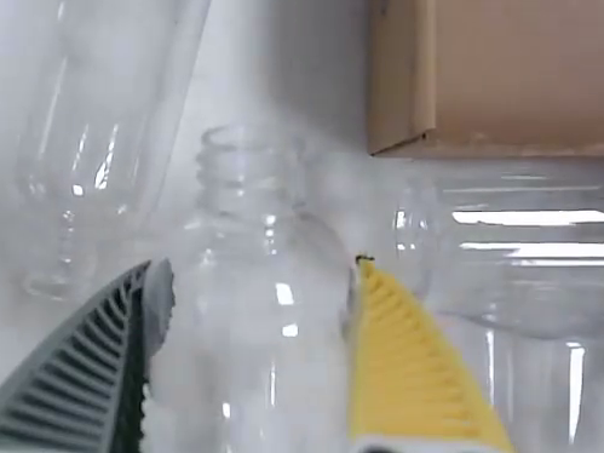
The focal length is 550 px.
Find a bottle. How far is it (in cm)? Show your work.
Position in the image: (97, 142)
Opposite edges: (44, 75), (181, 110)
Apparent span = √((181 − 44)² + (110 − 75)²) = 141 px
True span ≈ 4.8 cm
Depth = focal length × true span / apparent span = 550 × 4.8 / 141 = 18.7 cm
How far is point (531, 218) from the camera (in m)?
0.18
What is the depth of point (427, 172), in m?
0.18
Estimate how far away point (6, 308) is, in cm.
18.0
